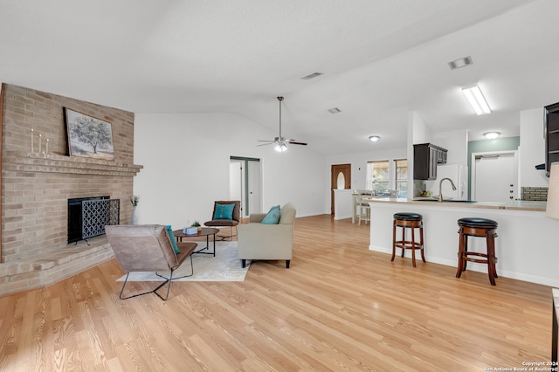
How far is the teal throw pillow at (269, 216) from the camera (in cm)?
368.8
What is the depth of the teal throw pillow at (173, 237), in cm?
314.0
